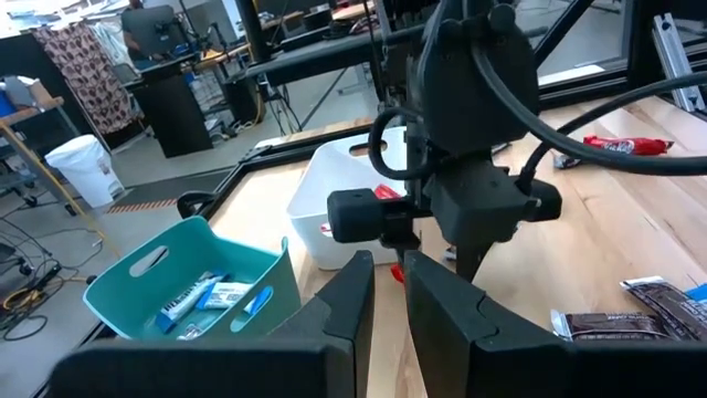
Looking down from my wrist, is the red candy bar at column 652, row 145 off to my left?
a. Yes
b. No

b

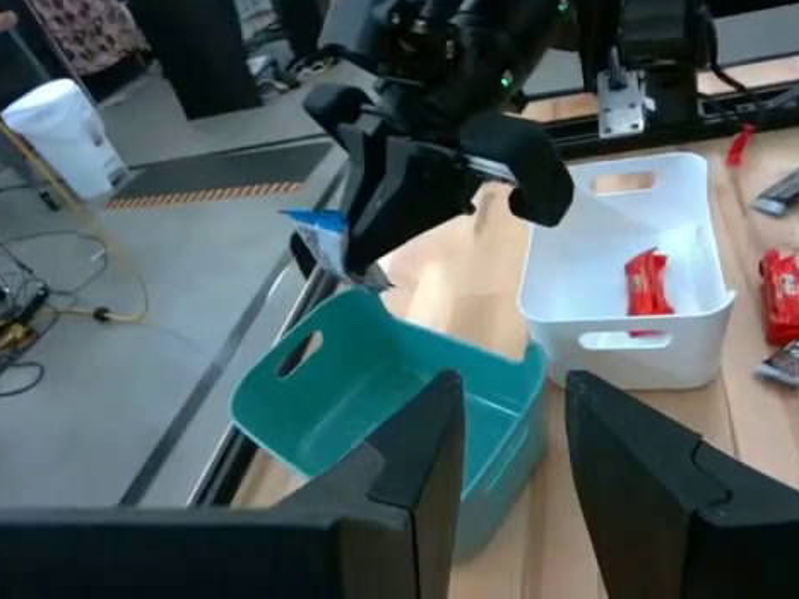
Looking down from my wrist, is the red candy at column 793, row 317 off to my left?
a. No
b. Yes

a

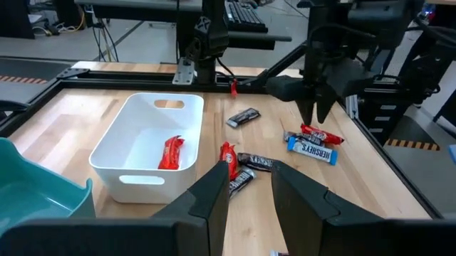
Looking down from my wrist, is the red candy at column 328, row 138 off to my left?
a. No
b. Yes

a

